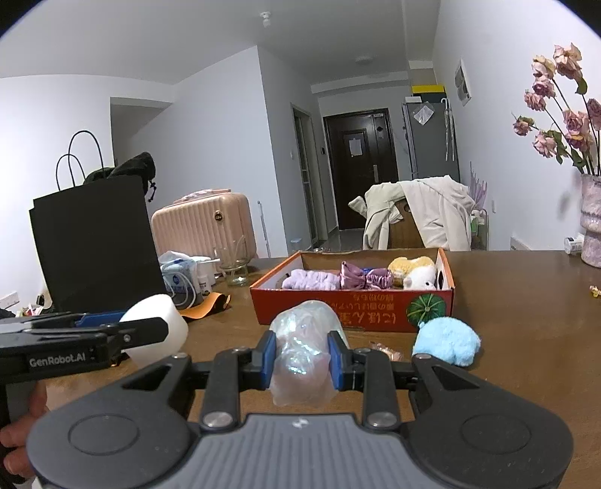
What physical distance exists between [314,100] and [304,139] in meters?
0.990

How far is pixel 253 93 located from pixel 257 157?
0.747 meters

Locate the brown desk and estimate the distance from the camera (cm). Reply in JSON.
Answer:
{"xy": [526, 320], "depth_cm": 33.4}

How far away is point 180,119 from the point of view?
2.946 metres

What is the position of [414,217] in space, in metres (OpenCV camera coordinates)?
(0.508, -0.243, 1.172)

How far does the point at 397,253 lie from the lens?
0.566m

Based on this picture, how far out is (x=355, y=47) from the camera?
264.3cm

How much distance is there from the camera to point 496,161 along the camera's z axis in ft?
4.535

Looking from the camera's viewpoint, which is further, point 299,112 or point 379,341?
point 299,112

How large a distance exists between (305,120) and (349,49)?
4.455 ft

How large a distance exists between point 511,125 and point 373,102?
3.645m

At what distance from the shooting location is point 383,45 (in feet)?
8.374

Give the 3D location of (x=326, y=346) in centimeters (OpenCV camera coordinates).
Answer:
(1.2, 3.6, 13.2)

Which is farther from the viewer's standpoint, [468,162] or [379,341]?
[468,162]

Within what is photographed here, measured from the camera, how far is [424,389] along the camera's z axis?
7.0 cm

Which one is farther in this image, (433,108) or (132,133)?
(132,133)

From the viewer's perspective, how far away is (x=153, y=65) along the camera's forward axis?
2.155 meters

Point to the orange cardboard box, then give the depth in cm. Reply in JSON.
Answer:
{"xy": [353, 312], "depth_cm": 40.7}

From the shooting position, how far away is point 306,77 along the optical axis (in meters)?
3.585
